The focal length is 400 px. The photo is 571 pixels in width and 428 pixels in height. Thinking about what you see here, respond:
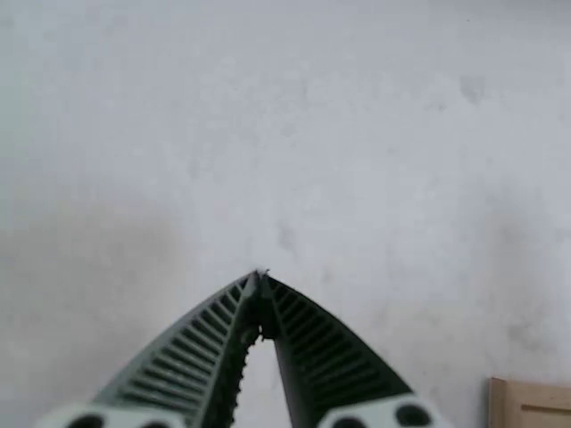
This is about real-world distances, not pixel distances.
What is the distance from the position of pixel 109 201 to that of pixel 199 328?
0.073 metres

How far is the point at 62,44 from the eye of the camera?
0.507 ft

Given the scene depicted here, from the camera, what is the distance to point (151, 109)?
0.524 ft

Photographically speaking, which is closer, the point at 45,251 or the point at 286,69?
the point at 45,251

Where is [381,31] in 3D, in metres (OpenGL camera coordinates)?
(0.048, 0.091, -0.201)

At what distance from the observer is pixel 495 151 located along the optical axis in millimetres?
208

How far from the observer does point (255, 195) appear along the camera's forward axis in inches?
6.50

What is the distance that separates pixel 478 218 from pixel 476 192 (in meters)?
0.013

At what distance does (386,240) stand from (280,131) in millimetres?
67

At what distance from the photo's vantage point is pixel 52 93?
5.90 inches

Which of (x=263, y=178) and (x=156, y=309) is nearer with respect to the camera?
(x=156, y=309)

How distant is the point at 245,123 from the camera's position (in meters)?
0.170

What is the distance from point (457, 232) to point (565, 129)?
10.0 cm

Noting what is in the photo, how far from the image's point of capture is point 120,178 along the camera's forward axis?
5.94 inches

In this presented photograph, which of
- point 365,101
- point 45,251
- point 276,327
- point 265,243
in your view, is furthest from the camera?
point 365,101

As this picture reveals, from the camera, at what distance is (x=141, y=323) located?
14.3cm

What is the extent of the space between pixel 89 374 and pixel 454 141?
18.7 cm

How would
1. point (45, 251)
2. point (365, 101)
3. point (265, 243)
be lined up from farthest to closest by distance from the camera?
1. point (365, 101)
2. point (265, 243)
3. point (45, 251)

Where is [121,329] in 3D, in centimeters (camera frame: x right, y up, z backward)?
(-5.7, -4.0, -14.1)

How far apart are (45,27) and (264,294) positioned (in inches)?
5.26

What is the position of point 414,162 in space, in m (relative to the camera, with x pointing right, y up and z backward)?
(0.061, 0.025, -0.192)

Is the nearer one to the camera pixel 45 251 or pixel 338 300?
pixel 45 251

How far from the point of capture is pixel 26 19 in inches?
6.00
